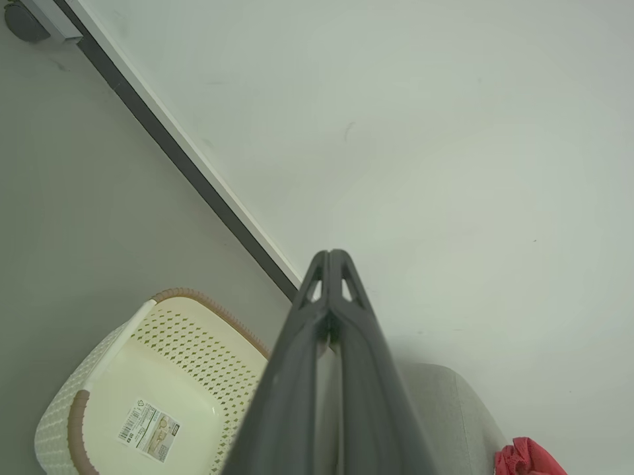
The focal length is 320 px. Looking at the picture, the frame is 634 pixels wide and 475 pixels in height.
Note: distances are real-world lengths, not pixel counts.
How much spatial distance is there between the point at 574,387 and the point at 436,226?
0.67 m

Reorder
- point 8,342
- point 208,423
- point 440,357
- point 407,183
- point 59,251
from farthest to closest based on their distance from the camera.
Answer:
point 440,357, point 407,183, point 208,423, point 59,251, point 8,342

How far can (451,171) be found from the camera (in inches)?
23.67

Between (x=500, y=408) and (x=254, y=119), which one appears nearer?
(x=254, y=119)

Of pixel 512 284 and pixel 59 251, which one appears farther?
pixel 512 284

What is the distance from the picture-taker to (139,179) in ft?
1.95

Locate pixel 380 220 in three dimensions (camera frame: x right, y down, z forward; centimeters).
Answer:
(13.5, -3.6, 67.7)

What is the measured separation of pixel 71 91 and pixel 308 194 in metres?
0.45

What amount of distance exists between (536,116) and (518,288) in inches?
14.91

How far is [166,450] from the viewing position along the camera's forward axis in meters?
0.45

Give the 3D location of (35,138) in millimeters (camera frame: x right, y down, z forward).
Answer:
(-415, -147, 472)

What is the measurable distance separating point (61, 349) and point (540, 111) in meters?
0.79

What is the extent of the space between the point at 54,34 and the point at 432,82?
595mm

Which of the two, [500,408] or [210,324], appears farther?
[500,408]

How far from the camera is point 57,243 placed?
444 mm

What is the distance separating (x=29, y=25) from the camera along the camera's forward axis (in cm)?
48.8

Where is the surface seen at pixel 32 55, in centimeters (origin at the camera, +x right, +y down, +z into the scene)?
(-45.6, -29.3, 50.9)

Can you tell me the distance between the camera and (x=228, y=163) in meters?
0.67

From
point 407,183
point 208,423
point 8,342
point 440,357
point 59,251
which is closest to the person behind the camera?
point 8,342

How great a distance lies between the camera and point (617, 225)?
59.4 centimetres

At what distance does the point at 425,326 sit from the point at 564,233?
374 mm

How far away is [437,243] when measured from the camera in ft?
2.24

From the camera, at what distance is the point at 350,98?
22.32 inches
